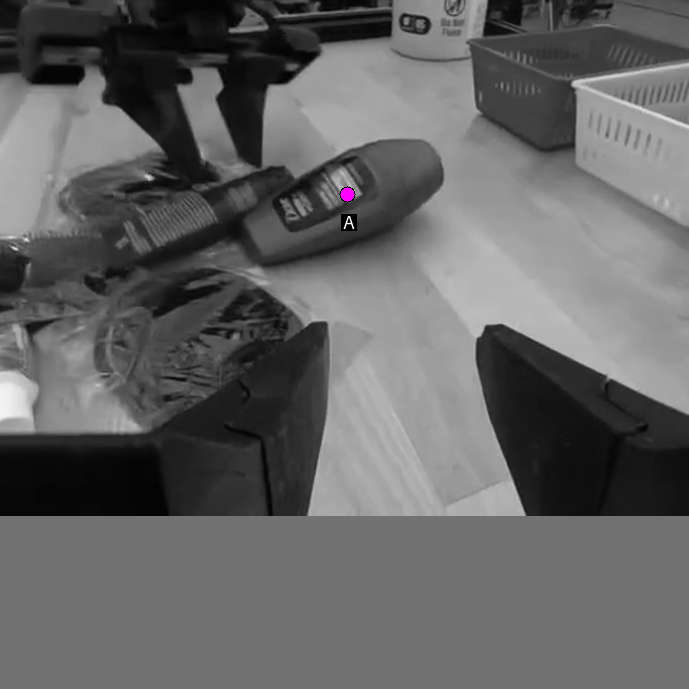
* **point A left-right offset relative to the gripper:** Left by 16 mm.
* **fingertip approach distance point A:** 132 mm.
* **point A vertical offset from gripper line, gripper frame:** Up by 5 mm.
